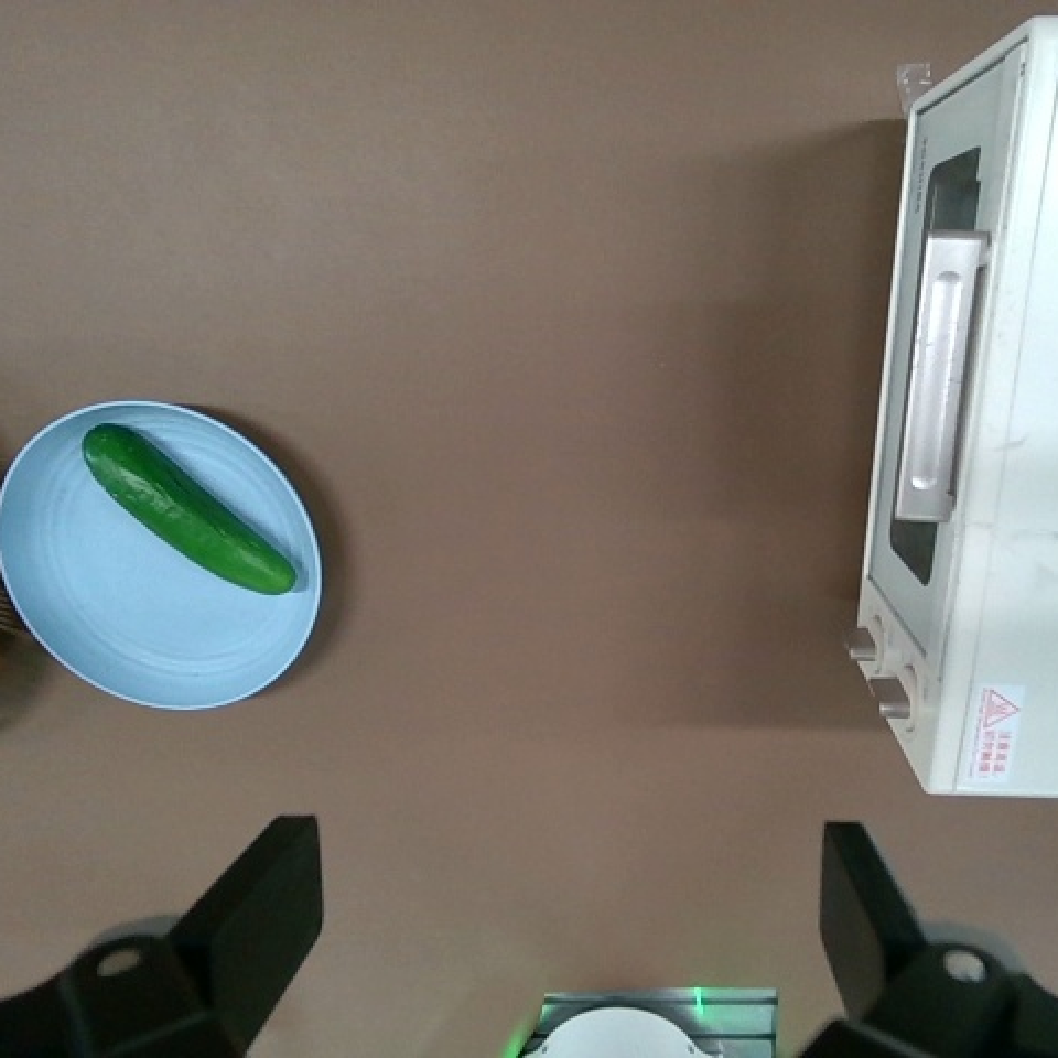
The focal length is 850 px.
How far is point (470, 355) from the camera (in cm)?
57.2
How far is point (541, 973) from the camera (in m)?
0.718
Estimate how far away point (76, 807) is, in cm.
67.0
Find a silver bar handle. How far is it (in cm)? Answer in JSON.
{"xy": [955, 254], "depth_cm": 37.5}
